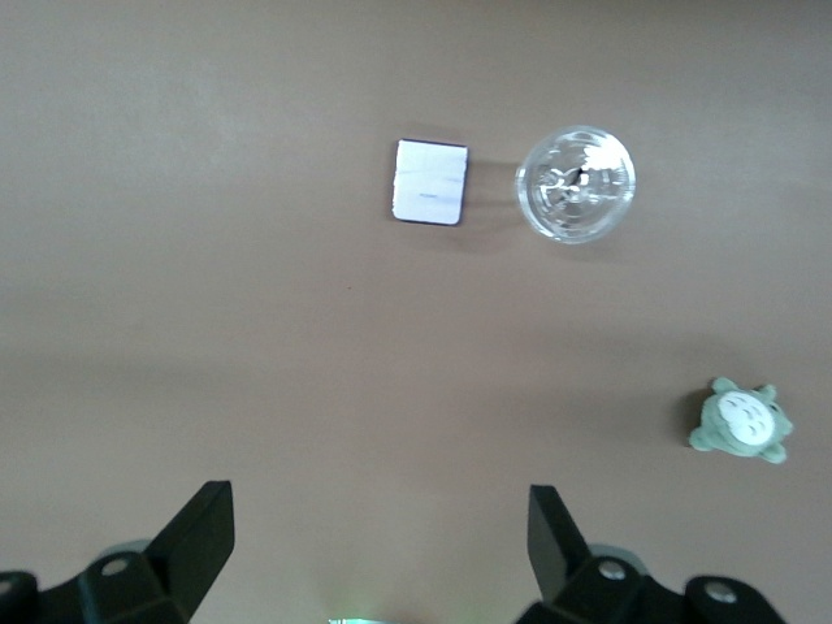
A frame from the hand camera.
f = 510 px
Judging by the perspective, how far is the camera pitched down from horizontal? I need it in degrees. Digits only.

78

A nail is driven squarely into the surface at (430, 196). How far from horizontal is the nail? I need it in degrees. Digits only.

88

